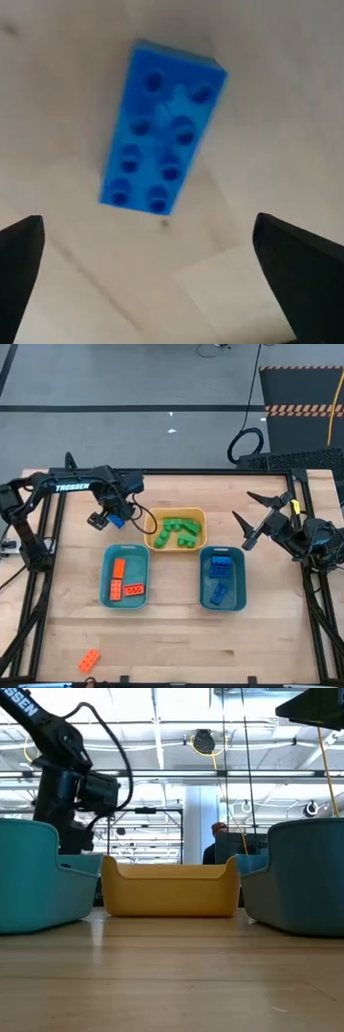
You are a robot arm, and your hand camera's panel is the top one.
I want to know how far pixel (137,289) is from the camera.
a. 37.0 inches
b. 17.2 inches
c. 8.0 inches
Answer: c.
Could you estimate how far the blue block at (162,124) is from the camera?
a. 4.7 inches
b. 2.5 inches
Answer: a.
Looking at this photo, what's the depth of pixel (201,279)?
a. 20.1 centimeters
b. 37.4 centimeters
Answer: a.
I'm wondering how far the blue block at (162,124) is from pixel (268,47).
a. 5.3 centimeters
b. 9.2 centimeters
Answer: a.
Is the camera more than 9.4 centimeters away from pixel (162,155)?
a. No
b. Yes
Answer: b.
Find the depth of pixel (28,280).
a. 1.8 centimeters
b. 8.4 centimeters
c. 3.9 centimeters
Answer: b.
